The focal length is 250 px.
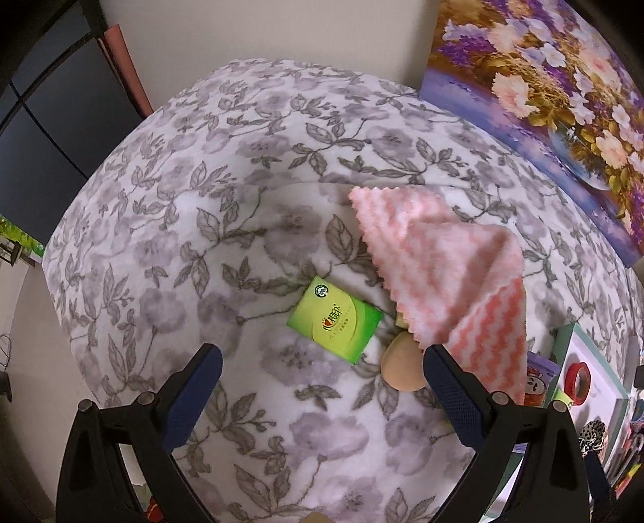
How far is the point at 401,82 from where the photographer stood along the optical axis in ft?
1.162

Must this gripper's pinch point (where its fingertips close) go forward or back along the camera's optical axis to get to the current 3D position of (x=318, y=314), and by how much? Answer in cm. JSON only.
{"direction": "forward", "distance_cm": 6.2}

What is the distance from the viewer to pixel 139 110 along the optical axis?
2.799 feet

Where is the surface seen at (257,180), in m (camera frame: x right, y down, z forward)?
(-0.075, -0.114, 0.272)

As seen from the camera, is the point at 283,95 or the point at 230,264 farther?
the point at 283,95

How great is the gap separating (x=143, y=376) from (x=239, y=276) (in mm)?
157

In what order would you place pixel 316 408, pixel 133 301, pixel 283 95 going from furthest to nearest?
pixel 283 95, pixel 133 301, pixel 316 408

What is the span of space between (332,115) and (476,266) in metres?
0.299

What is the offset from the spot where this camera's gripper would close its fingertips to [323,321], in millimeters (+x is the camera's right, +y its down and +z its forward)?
(2, 0, 60)

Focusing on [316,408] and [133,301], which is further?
[133,301]

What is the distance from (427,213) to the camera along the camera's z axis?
19.6 centimetres

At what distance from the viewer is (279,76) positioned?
0.372 metres

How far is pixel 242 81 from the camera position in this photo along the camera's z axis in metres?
0.378

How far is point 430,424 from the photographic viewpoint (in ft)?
0.583

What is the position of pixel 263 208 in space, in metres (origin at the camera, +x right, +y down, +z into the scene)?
(-0.060, -0.071, 0.245)

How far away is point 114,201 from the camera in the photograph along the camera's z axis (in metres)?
0.286

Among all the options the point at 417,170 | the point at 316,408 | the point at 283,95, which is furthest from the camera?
the point at 283,95

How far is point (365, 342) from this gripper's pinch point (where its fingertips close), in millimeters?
67

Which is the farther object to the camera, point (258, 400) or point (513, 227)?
point (513, 227)

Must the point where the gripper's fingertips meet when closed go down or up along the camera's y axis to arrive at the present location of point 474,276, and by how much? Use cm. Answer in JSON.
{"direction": "up", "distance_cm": 3.5}

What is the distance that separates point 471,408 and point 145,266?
1.052ft

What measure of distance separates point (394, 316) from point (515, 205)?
0.222 metres

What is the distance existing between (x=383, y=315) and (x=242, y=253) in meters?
0.148

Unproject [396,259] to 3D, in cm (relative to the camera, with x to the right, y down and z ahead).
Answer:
(5.8, -1.3, 18.5)

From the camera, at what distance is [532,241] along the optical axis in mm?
231

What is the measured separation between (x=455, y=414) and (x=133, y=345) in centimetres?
29.6

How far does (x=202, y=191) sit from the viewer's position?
26.9 centimetres
